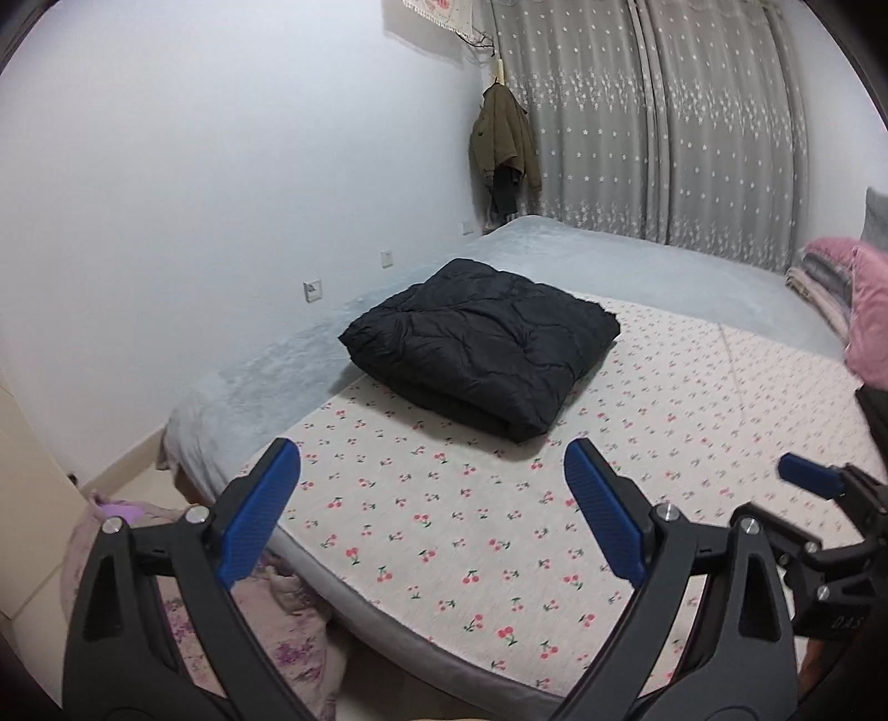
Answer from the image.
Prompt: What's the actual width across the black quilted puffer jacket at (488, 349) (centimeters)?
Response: Approximately 29.7 centimeters.

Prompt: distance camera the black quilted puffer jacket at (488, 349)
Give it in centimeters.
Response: The black quilted puffer jacket at (488, 349) sits about 41.9 centimeters away.

